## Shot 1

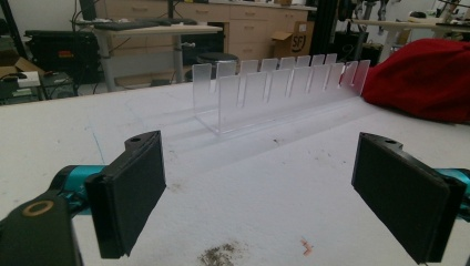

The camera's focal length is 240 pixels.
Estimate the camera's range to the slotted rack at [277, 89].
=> Around 303 mm.
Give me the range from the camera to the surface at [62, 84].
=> It's 1386 mm away.
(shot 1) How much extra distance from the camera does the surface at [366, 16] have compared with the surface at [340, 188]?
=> Close to 2145 mm.
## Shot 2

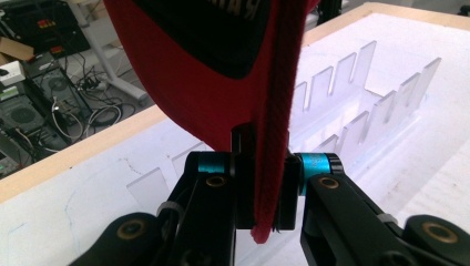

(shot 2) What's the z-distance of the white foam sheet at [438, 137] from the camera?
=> It's roughly 244 mm from the lens.
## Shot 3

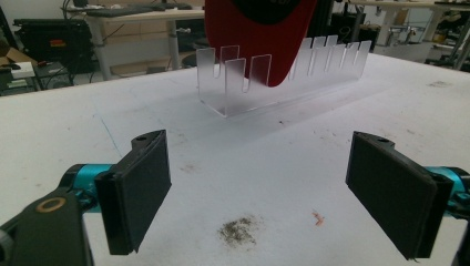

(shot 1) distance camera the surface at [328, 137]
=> About 290 mm.
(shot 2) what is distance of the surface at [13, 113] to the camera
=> It's roughly 1095 mm from the lens.
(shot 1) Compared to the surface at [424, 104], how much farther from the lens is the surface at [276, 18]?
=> I'd say 2402 mm.
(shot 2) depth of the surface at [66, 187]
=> Approximately 260 mm.
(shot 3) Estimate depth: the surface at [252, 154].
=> It's 227 mm away.
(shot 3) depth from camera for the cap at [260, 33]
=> About 286 mm from the camera.
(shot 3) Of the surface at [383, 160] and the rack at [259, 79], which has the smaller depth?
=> Looks like the surface at [383, 160].
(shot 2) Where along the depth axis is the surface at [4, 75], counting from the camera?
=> About 1152 mm from the camera.
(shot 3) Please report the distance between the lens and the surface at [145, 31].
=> Depth: 2135 mm.
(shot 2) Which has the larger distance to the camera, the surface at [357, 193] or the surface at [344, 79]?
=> The surface at [344, 79], by depth.
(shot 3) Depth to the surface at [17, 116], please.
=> That's 278 mm.
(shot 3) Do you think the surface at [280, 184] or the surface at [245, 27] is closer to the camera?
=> The surface at [280, 184] sits closer.
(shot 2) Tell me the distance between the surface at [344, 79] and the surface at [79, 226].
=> Just about 311 mm.
